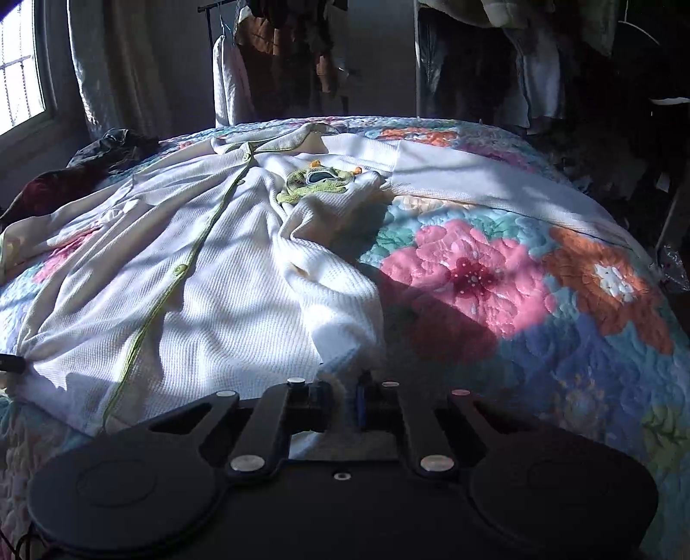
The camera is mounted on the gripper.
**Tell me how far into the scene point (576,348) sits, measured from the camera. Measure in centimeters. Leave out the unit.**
19.9

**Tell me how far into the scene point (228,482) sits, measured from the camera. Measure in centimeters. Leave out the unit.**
5.1

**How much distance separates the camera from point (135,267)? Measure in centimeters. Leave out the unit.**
31.5

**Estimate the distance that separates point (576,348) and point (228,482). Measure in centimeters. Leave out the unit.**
25.3

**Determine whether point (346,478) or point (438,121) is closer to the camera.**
point (346,478)

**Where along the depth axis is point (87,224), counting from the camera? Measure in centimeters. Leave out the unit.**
43.7

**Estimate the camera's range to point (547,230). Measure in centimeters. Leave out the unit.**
30.8

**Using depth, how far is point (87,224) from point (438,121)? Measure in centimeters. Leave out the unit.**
85.0

